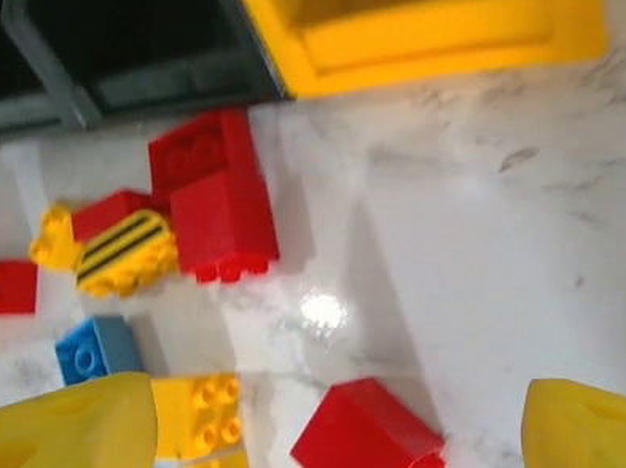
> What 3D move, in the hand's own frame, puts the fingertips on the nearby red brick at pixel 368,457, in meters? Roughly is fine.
right: 0.01; down: 0.11; forward: 0.08
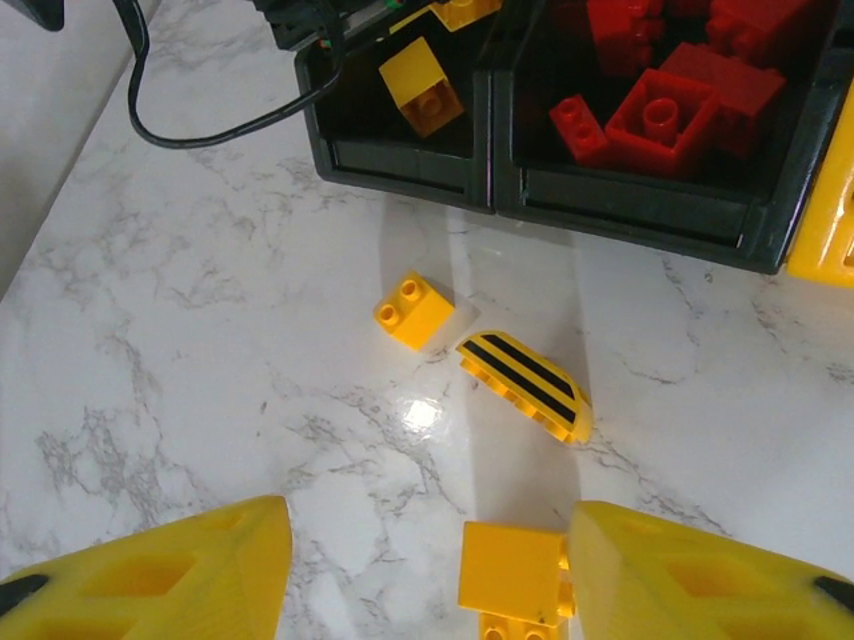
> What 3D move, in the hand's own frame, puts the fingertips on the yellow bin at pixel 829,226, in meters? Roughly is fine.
right: 0.13; up: 0.03; forward: 0.10
